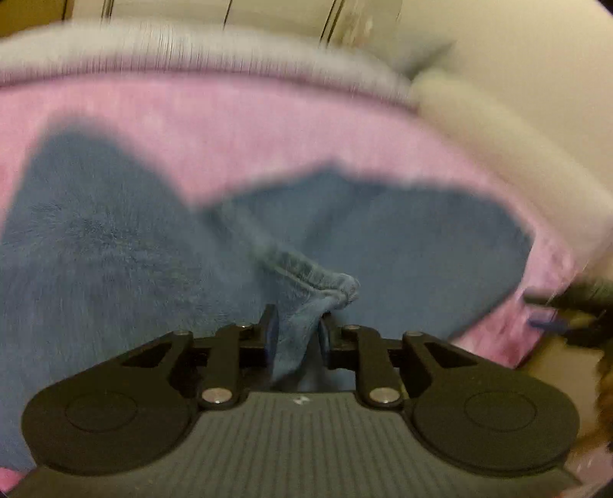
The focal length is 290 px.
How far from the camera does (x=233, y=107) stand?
0.59 metres

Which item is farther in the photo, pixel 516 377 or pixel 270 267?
pixel 270 267

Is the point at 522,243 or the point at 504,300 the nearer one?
the point at 504,300

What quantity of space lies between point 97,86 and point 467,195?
90.3 centimetres

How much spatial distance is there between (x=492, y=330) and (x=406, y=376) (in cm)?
26.3

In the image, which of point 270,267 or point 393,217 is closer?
point 270,267

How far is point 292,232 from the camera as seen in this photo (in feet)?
0.91

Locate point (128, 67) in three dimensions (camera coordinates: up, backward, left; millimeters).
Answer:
(490, -571, 481)

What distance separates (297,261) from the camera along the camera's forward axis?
0.575ft

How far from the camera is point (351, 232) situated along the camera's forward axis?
300 mm

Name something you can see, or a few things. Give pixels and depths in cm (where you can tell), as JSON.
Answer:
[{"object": "denim", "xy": [115, 249]}, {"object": "jeans", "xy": [326, 291], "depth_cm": 16.8}]

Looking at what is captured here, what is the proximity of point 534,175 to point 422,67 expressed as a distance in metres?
0.72

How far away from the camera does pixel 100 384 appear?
5.3cm

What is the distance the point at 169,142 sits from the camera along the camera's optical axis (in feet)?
1.28

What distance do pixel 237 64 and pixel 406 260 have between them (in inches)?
30.48

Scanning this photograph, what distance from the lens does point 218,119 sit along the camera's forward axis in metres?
0.51

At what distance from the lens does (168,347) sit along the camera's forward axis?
0.08 m

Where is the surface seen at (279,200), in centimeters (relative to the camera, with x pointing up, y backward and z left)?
(4.7, -30.8, 2.4)
